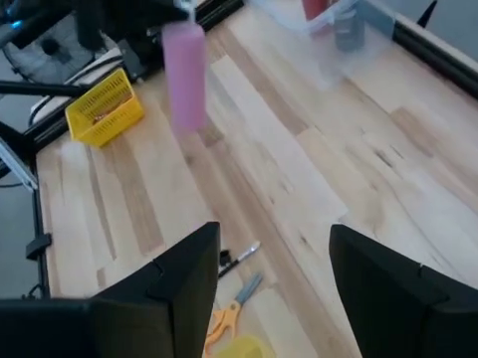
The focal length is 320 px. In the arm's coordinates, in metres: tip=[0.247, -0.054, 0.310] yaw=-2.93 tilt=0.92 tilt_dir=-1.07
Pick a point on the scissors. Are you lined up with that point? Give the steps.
Scissors: pixel (226, 316)
Spot straight below the gripper: (352, 325)
Error right in the image ≈ -0.158 m
Error up in the image ≈ 0.016 m
Image right, in the arm's axes = (cos(yaw), sin(yaw)) = (cos(-2.93), sin(-2.93)) = (-0.978, -0.210)
Image up, in the arm's axes = (-sin(yaw), cos(yaw)) = (0.210, -0.978)
Move = error right · image right + error up · image up = -0.158 · (-0.978, -0.210) + 0.016 · (0.210, -0.978) = (0.158, 0.018) m
New position = tip + move = (0.247, -0.054) + (0.158, 0.018) = (0.405, -0.036) m
Length of the move = √(0.158² + 0.018²) = 0.159 m
Lined up (within 0.02 m)? 0.159 ≥ 0.02, so no
